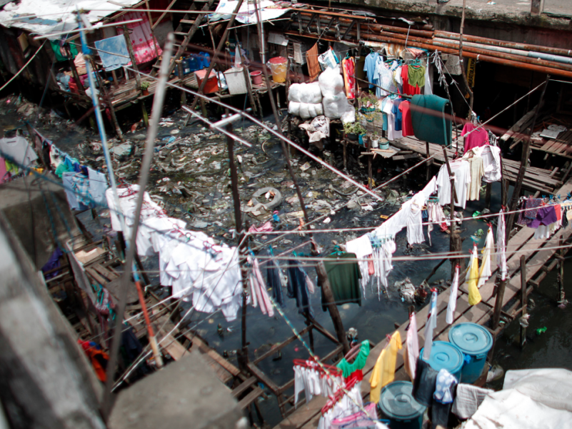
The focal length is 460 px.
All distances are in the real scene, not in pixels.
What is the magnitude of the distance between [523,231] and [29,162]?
11.9 metres

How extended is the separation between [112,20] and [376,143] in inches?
484

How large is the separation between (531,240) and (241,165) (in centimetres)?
994

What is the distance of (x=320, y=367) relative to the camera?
6758mm

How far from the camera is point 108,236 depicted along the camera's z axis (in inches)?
410

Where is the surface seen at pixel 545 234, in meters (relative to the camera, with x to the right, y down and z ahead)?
(5.54, 0.43, 9.72)

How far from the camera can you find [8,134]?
17.3m

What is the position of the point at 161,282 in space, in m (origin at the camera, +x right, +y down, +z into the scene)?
(-2.16, 1.18, 8.05)

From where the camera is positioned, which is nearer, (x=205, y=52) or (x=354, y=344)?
(x=354, y=344)

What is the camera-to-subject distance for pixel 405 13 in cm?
1454

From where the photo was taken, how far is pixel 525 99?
565 inches

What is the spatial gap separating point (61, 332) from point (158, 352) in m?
5.05

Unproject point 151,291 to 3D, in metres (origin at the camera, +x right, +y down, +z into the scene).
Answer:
(-2.71, 1.54, 9.31)

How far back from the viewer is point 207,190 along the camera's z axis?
15.7 meters

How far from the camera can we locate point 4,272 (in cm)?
141

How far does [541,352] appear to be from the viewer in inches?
406

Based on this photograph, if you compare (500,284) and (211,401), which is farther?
(500,284)

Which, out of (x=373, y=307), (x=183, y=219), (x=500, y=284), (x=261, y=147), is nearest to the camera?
(x=500, y=284)

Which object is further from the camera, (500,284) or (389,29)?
(389,29)

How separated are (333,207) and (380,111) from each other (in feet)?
10.9

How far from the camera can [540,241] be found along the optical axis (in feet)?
33.3

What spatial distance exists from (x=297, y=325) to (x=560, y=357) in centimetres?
591

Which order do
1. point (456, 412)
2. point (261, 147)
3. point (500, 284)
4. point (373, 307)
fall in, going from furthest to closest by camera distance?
point (261, 147)
point (373, 307)
point (500, 284)
point (456, 412)
